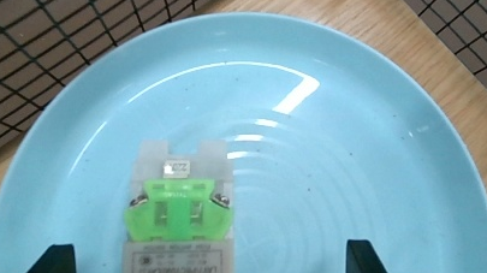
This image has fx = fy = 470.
Input: For alignment with the pale blue plate at (x=348, y=153), is a left correction of the hand required?
[a] Yes
[b] No
Output: b
Input: would 2cm of forward travel leave the gripper short of the pale blue plate at (x=348, y=153)
[a] Yes
[b] No
Output: a
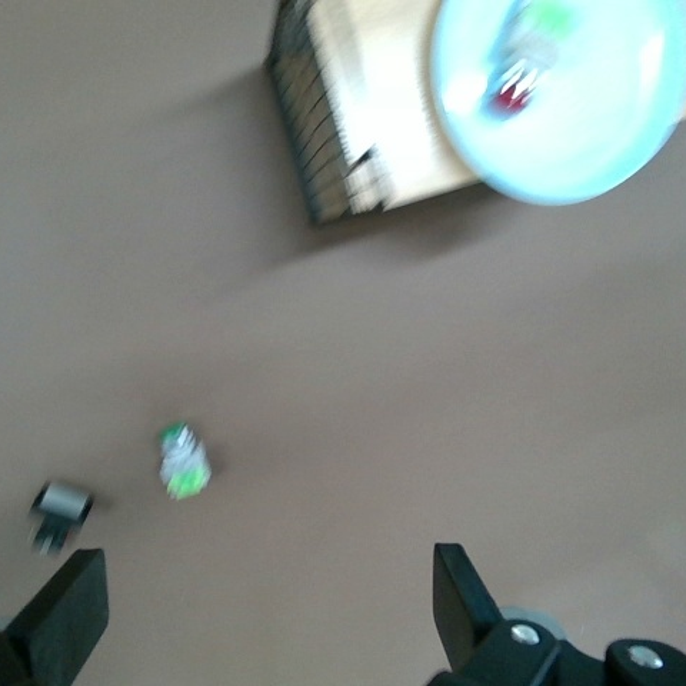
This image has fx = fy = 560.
Input: For alignment with the pale blue plate at (x=608, y=107), is a left correction of the hand required?
[a] Yes
[b] No
Output: b
Input: would 20cm of forward travel leave the gripper short of the pale blue plate at (x=608, y=107)
[a] Yes
[b] No
Output: a
